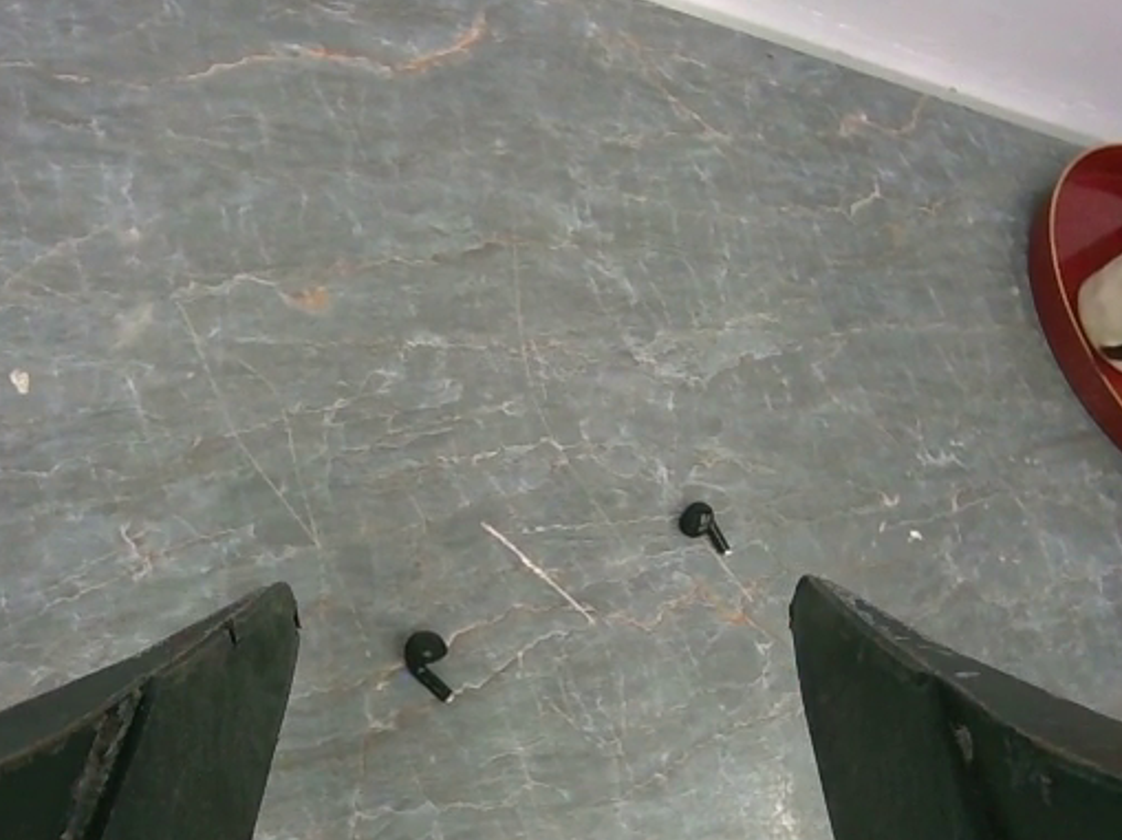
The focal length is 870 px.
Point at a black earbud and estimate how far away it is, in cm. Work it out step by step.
Pixel: (424, 649)
Edge pixels: (422, 631), (430, 690)
Size in the image = sqrt((430 - 422)^2 + (690 - 631)^2) = 60 px
Physical size ≈ 2.5 cm
Distance = focal length * physical size / size in the image = 870 * 2.5 / 60 = 36.2 cm
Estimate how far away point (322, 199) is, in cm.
42.5
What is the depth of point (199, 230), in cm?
39.7
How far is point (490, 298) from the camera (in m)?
0.441
